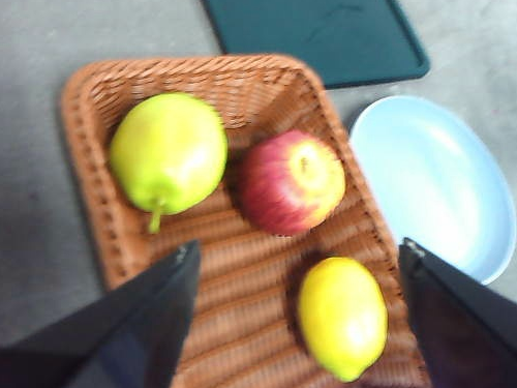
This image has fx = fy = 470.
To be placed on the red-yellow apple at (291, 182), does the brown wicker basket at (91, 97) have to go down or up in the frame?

Down

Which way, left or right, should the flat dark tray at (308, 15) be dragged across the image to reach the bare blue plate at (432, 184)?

Right

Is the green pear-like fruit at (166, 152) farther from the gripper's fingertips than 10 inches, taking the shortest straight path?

No

